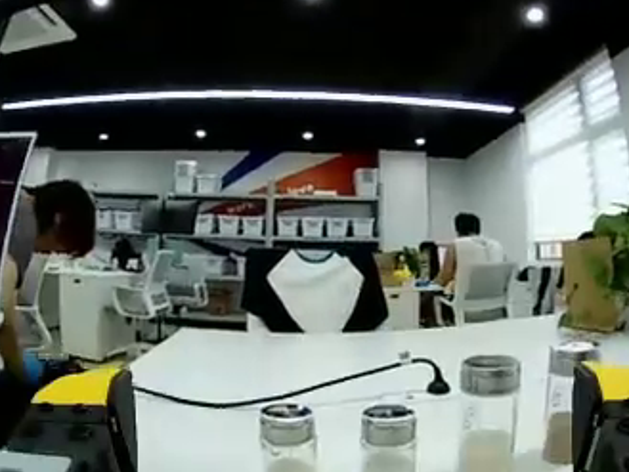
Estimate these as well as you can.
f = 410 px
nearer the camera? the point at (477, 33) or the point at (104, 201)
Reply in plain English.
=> The point at (477, 33) sits closer.
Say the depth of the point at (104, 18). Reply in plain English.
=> Estimated at 8.9 feet.
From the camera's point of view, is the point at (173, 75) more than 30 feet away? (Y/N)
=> N
